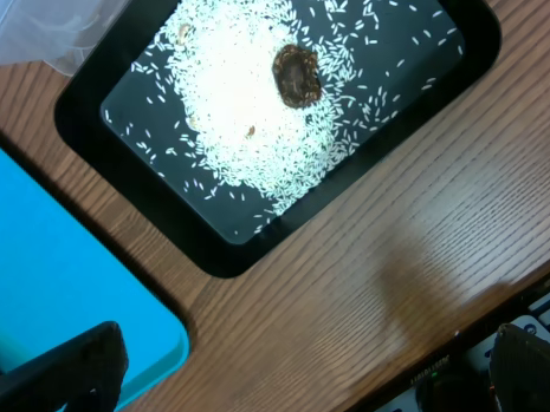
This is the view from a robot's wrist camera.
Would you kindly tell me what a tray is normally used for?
A tray is normally used for holding or carrying items.
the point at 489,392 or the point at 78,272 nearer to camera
point at 489,392
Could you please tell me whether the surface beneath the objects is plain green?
No, the surface is brown with a wood-grain pattern.
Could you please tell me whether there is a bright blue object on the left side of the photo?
Yes, there is a bright blue object on the left side.
